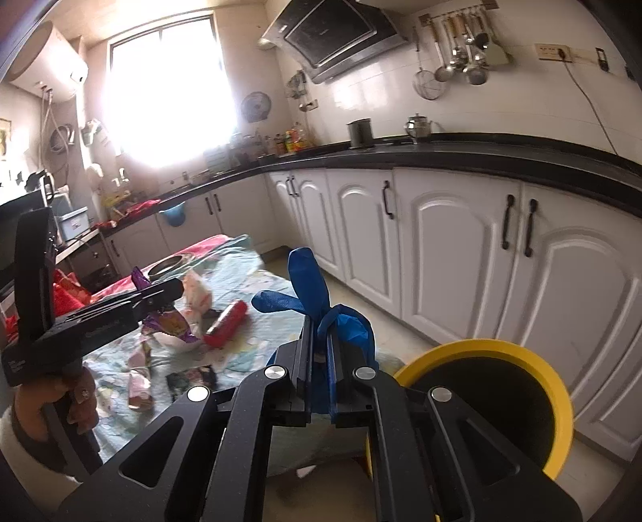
Query: Estimate how far from the lens the spot at pixel x=478, y=355 is.
Result: about 28.7 centimetres
Query: Between the spot at pixel x=491, y=317 and the spot at pixel x=442, y=282, which is further from where the shot was taken?
Result: the spot at pixel x=442, y=282
Query: how far away is the spot at pixel x=292, y=186 from the camera in this shot
Result: about 135.5 centimetres
Query: Could you estimate how far the spot at pixel x=405, y=347 is from the camera?
Result: about 93.5 centimetres
